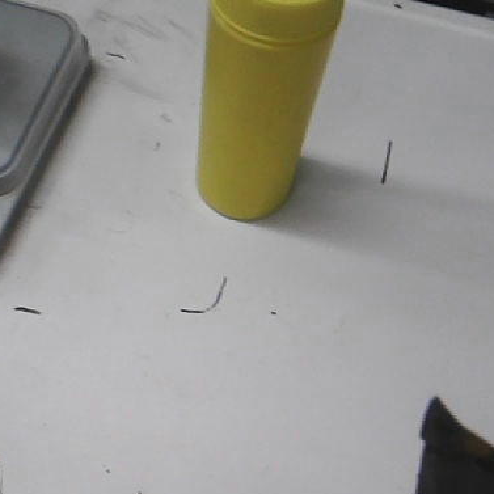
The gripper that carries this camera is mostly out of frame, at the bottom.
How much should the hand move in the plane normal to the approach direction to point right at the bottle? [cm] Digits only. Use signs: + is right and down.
(3.1, -4.7)
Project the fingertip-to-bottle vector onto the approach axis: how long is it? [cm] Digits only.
24.3
